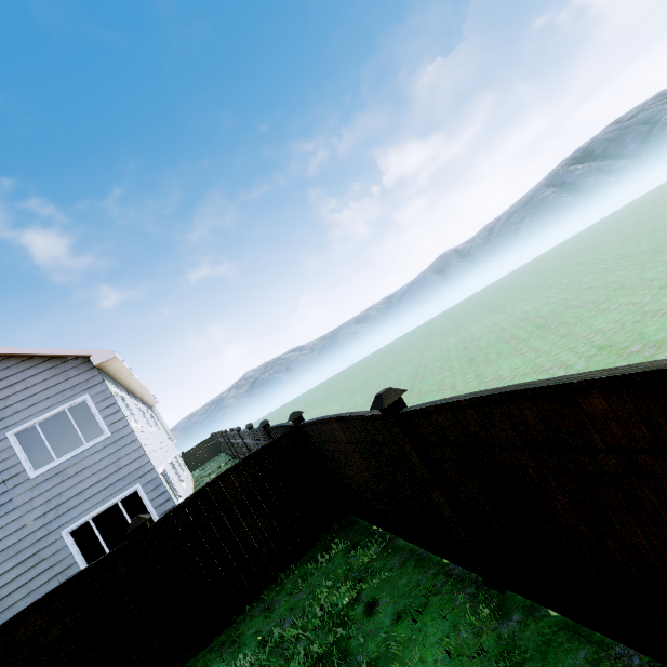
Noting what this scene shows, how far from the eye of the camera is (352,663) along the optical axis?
3.60 metres

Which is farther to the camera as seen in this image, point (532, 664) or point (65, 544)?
point (65, 544)

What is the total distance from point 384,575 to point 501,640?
6.09ft

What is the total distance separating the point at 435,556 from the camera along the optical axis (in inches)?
172

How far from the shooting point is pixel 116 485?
9772 millimetres

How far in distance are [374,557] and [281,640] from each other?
1.57 m

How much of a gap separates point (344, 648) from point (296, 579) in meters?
2.02

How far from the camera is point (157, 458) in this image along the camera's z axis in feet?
39.4

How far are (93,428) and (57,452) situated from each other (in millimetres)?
971

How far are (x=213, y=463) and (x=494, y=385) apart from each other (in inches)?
1022

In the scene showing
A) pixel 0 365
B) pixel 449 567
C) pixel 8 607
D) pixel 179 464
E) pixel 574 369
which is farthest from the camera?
pixel 179 464

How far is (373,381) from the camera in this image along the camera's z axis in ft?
76.1

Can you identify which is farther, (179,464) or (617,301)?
(179,464)

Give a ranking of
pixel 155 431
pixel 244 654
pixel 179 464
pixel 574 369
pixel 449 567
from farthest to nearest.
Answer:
pixel 179 464, pixel 155 431, pixel 574 369, pixel 244 654, pixel 449 567

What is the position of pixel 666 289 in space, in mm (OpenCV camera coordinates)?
(8349, -1099, 8660)

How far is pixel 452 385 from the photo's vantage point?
11.1 m

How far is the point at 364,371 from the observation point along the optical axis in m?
32.6

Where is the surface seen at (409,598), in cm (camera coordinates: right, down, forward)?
(87, 306, 397)

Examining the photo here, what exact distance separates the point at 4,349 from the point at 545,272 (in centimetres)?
2936

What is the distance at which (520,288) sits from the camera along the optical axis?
2514cm

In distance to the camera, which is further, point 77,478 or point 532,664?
point 77,478

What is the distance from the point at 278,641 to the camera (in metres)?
4.54

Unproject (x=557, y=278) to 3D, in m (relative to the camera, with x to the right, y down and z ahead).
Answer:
(13.03, -3.18, 20.13)
